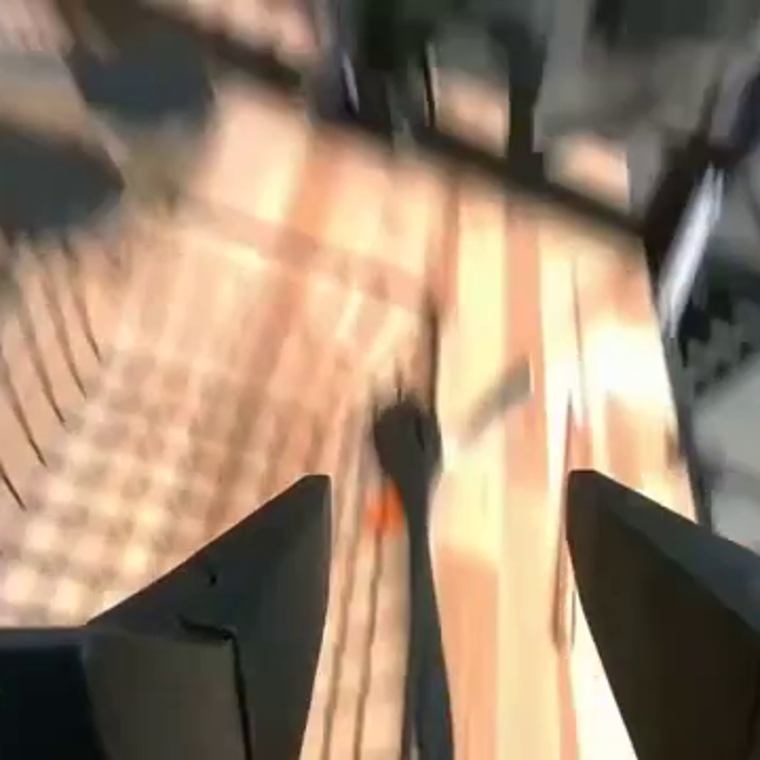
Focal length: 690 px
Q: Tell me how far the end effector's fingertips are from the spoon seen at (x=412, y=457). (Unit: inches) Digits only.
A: 15
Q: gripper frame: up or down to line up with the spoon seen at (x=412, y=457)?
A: down
